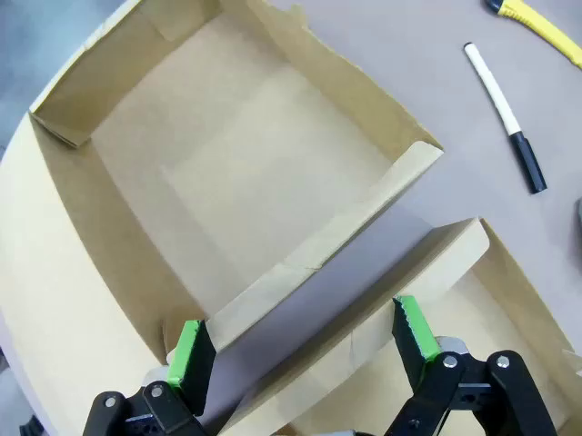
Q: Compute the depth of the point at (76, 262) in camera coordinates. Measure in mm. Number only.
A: 176
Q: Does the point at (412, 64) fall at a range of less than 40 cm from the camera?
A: yes
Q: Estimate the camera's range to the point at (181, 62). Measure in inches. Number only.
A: 10.6
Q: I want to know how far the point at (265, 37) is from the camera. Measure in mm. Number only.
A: 256
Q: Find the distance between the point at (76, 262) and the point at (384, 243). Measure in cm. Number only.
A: 21.0
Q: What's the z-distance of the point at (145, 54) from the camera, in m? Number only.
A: 0.247
